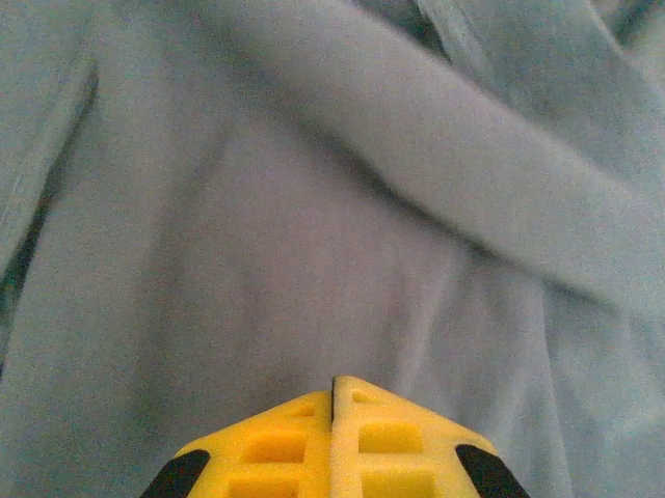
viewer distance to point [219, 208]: 116 millimeters
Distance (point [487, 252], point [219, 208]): 92 millimeters
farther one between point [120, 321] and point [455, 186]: Point [455, 186]
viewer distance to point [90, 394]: 103 millimeters
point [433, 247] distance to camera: 136 millimeters
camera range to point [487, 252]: 143 millimeters
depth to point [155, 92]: 112 millimeters
